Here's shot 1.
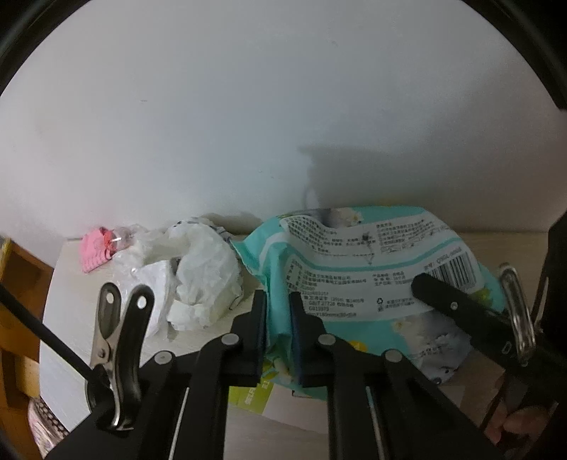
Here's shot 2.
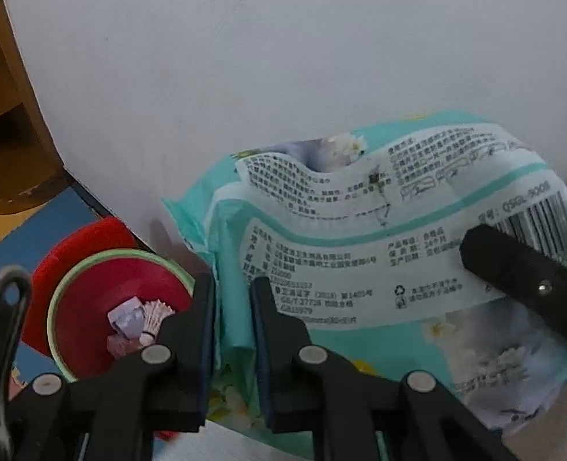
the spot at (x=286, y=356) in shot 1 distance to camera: 0.10 meters
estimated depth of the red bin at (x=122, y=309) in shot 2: 0.61 meters
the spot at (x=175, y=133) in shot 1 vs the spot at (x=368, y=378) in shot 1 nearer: the spot at (x=368, y=378) in shot 1
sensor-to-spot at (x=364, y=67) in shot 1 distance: 0.10 meters
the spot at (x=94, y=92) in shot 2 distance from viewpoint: 0.54 meters
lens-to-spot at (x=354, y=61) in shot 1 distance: 0.10 meters
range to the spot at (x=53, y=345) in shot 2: 0.42 meters
